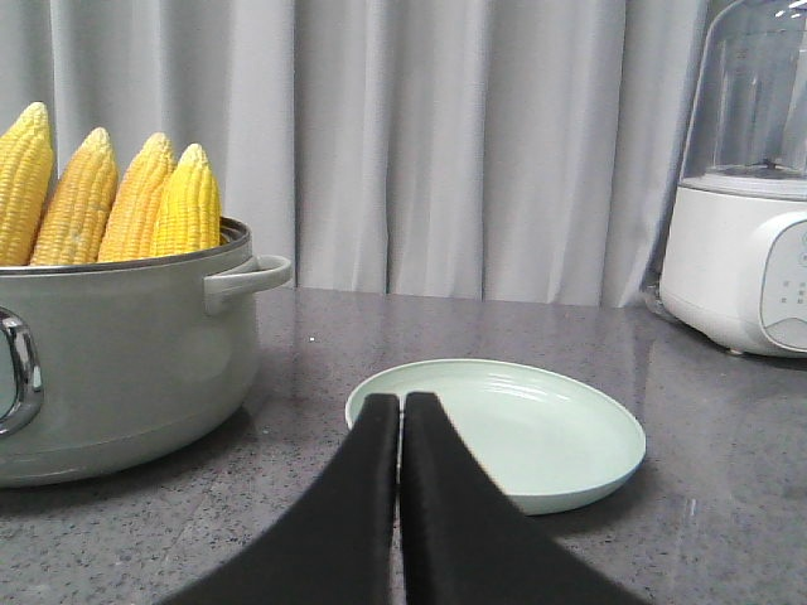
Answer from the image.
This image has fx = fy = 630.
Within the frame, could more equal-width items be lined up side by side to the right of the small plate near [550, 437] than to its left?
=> No.
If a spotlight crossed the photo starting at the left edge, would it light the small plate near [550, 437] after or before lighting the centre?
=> After.
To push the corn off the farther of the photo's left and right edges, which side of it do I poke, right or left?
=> Left.
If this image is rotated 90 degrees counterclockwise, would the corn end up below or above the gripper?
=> Below.
